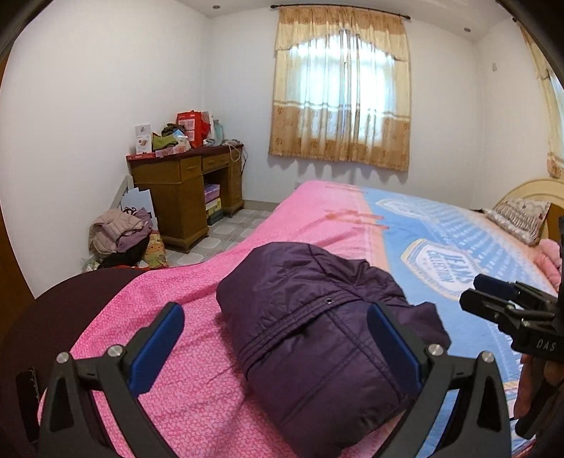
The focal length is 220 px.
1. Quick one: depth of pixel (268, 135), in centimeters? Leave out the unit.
216.9
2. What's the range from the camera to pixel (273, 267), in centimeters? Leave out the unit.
30.1
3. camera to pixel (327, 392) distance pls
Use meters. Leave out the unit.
0.140
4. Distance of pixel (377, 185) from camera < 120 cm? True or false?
False
